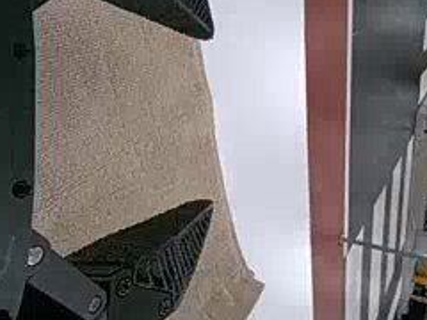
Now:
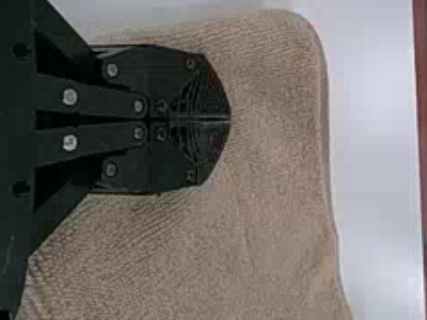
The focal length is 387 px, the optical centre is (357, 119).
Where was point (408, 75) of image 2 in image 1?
[299, 51]
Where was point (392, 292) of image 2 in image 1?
[277, 251]
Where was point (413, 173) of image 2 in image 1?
[303, 143]
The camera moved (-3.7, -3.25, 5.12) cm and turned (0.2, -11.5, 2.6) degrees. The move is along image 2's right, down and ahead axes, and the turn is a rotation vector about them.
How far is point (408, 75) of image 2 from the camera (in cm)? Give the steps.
Match in image 1: (299, 51)
Lens distortion: small
Corrected for the turn = (299, 51) rotated by (-0.2, 11.5, -2.6) degrees = (374, 54)
Shift in x = 374 − 408 = -34 px
Pixels from centre = 374 − 357 = 17 px
Depth = (focal length × move right − pixels from centre × move ahead) ÷ shift = (387 × (-3.7) − 17 × 5.12) ÷ (-34) = (-1431.9 − 87.04) ÷ (-34) = -1518.94 ÷ (-34) = 44.7 cm
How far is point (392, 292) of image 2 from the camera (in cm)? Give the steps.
Match in image 1: (277, 251)
Lens distortion: small
Corrected for the turn = (277, 251) rotated by (-0.2, 11.5, -2.6) degrees = (362, 252)
Shift in y = 252 − 292 = -40 px
Pixels from centre = 252 − 119 = 133 px
Depth = (focal length × move down − pixels from centre × move ahead) ÷ shift = (387 × (-3.25) − 133 × 5.12) ÷ (-40) = (-1257.75 − 680.96) ÷ (-40) = -1938.71 ÷ (-40) = 48.5 cm
